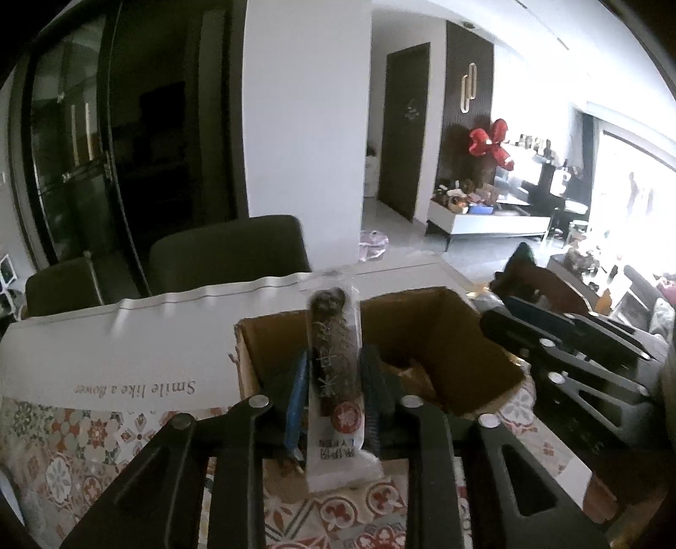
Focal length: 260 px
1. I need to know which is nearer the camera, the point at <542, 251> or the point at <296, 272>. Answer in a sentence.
The point at <296, 272> is closer to the camera.
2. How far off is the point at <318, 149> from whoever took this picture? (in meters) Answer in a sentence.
It's about 1.12 meters away.
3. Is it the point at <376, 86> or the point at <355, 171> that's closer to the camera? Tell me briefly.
the point at <355, 171>
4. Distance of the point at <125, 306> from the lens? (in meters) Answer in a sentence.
It's roughly 0.45 meters from the lens.
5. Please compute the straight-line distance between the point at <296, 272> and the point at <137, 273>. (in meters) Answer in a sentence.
They're about 1.27 meters apart.
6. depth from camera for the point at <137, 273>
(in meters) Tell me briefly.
Looks like 1.23 meters.
